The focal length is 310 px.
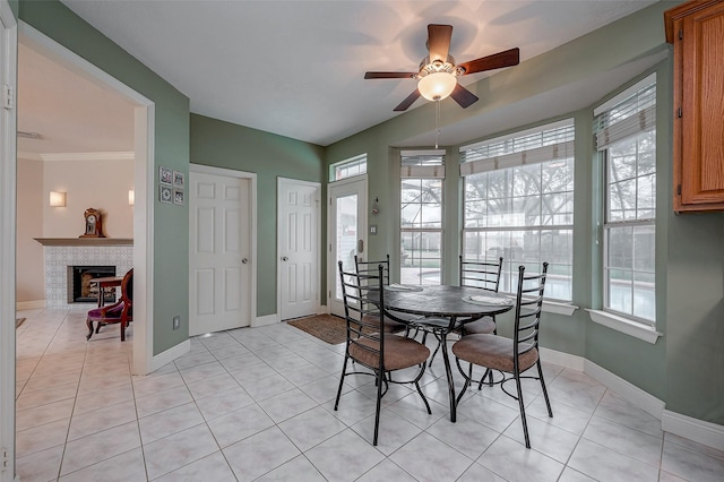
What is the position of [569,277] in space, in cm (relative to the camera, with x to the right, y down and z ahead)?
(196, 35, 290)

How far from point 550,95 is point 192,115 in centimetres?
377

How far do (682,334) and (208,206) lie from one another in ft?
14.6

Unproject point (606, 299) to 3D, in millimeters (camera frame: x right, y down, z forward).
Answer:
(2089, 497, 2625)

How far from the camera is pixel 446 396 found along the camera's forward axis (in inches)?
92.5

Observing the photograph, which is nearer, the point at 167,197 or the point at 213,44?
the point at 213,44

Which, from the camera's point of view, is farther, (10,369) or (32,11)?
(32,11)

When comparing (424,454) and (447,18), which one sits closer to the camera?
(424,454)

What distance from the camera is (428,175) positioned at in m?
3.86

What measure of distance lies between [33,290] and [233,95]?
17.2ft

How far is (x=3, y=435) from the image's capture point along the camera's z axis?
1.34 meters

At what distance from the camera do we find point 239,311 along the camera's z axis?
414 cm

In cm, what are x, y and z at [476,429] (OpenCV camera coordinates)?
(73, 119, 195)

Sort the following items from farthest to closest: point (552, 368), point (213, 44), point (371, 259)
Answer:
1. point (371, 259)
2. point (552, 368)
3. point (213, 44)

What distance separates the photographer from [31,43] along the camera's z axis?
1.85 m

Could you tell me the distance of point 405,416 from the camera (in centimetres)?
208

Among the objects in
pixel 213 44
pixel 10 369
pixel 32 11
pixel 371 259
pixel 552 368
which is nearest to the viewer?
pixel 10 369

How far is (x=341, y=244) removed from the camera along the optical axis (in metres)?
4.68

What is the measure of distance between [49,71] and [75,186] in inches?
137

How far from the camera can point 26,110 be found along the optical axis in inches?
141

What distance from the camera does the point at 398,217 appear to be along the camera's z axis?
156 inches

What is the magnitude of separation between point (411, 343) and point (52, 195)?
21.6 ft

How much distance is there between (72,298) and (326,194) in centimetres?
488
